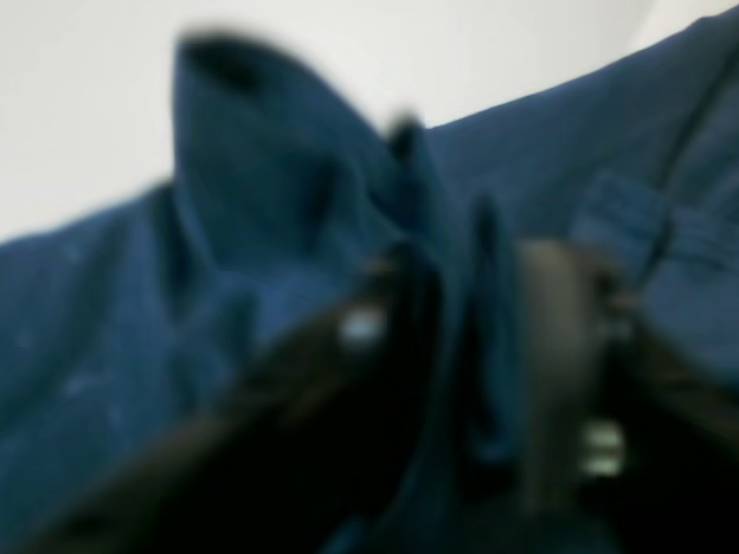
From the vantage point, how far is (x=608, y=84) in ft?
0.661

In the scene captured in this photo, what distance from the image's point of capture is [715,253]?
0.182m

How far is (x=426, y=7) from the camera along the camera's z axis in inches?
8.68

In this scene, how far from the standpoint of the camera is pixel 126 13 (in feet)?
0.639

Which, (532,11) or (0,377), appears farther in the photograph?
(532,11)

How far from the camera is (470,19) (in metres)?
0.223

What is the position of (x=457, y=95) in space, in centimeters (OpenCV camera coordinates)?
(2.9, -5.8, 20.9)

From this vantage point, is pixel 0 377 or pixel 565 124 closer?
pixel 0 377

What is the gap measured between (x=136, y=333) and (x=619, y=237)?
12.8cm

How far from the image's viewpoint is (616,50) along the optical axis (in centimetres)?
23.4

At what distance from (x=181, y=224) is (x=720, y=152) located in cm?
16.3

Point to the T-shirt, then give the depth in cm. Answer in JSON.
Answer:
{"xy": [2, 390], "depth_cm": 14.1}

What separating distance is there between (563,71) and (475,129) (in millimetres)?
48

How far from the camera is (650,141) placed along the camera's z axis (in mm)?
194

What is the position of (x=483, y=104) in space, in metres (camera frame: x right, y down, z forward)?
(0.038, -0.055, 0.209)

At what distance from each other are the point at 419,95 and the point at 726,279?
11.0 cm

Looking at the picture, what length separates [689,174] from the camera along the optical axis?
0.192 metres
